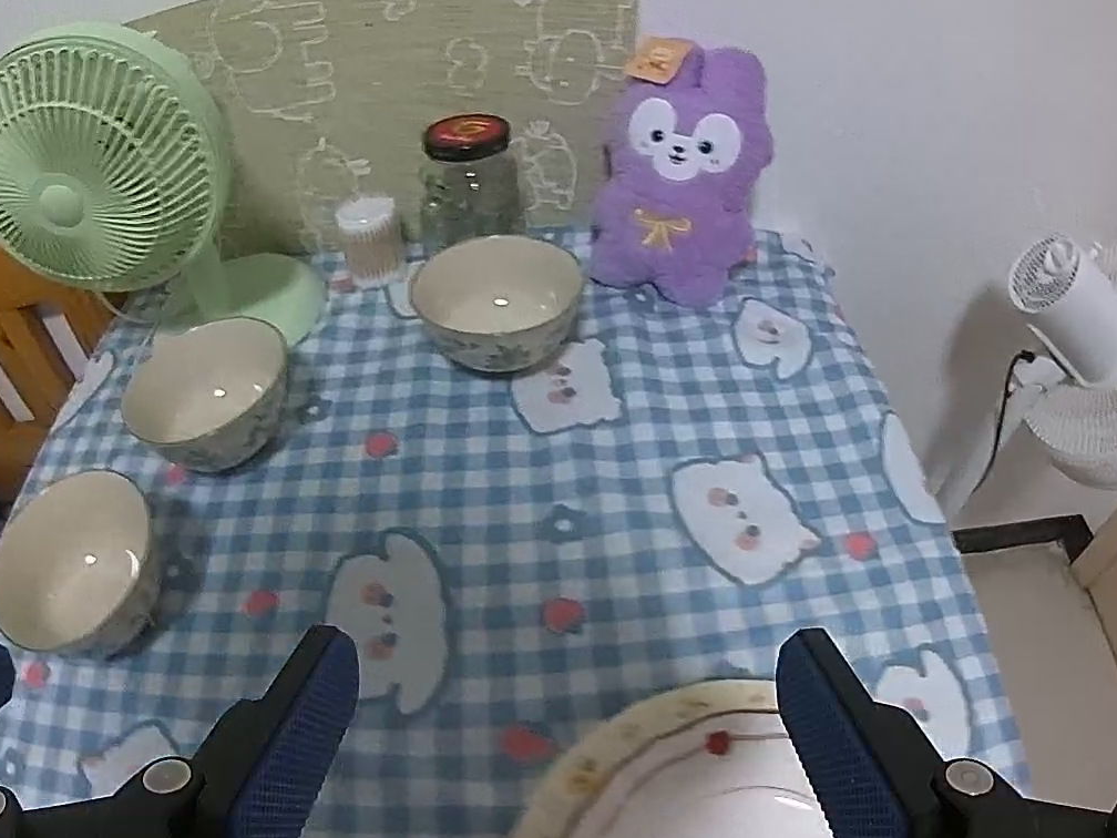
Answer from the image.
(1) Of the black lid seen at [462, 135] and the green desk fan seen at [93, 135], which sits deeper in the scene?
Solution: The black lid.
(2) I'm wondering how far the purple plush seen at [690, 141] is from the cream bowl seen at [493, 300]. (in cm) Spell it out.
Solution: Twenty centimetres.
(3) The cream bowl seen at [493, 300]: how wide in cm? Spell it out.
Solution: Twelve centimetres.
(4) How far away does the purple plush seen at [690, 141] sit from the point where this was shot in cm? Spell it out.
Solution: Forty-nine centimetres.
